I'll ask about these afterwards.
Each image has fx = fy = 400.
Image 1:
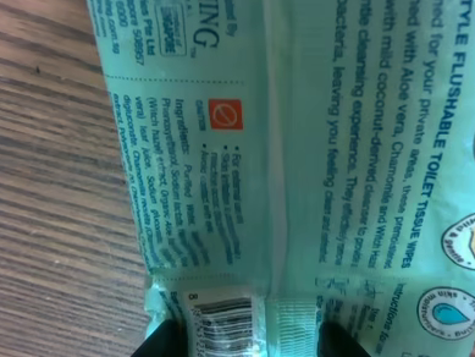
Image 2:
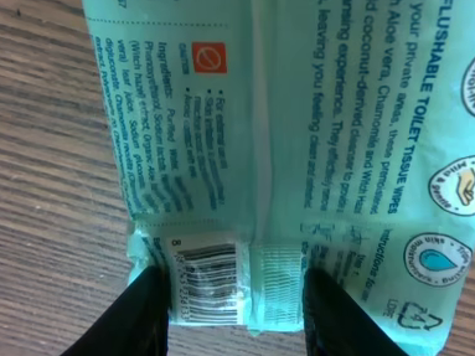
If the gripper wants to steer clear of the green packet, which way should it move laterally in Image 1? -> left
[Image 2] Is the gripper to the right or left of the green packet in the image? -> left
